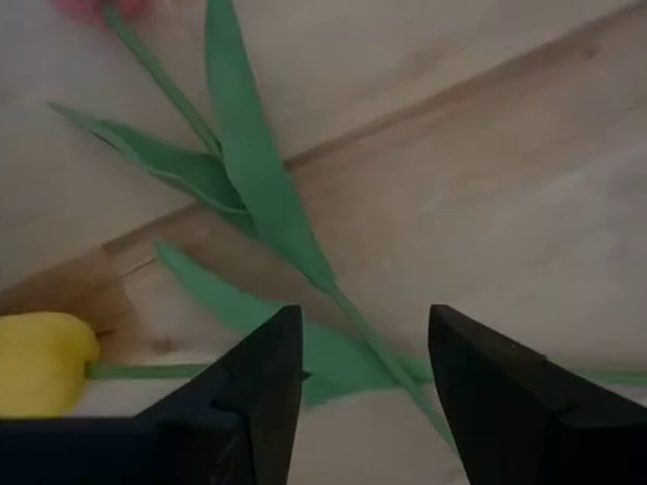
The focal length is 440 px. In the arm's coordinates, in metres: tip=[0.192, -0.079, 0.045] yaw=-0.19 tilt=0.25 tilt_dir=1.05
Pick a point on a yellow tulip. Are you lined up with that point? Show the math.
Yellow tulip: pixel (6, 364)
Spot straight below the gripper: (342, 277)
Offset right in the image ~ -0.120 m
Offset up in the image ~ -0.026 m
Image right, in the arm's axes = (cos(yaw), sin(yaw)) = (cos(-0.19), sin(-0.19)) = (0.982, -0.189)
Image up, in the arm's axes = (-sin(yaw), cos(yaw)) = (0.189, 0.982)
Move = offset right * image right + offset up * image up = -0.120 * (0.982, -0.189) + (-0.026) * (0.189, 0.982) = (-0.123, -0.003) m
Target = tip + move = (0.192, -0.079) + (-0.123, -0.003) = (0.069, -0.082) m
Length of the move = sqrt((-0.123)**2 + (-0.003)**2) = 0.123 m
Lined up (within 0.02 m)? 0.123 >= 0.02, so no
